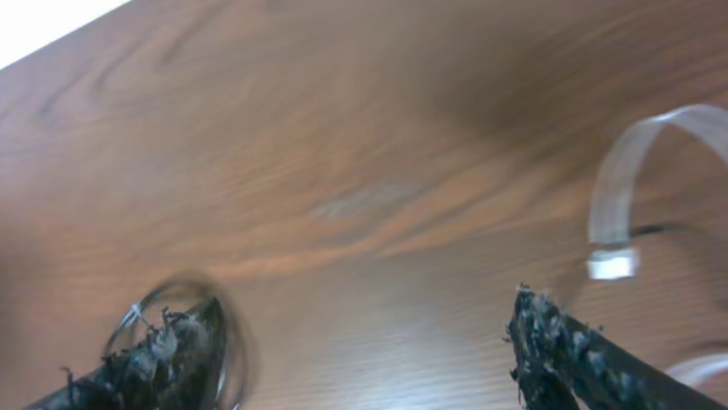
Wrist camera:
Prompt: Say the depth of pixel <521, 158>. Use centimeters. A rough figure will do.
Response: 26 centimeters

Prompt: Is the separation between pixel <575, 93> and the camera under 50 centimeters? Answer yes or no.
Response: yes

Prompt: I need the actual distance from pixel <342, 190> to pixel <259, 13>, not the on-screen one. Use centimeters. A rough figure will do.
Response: 20 centimeters

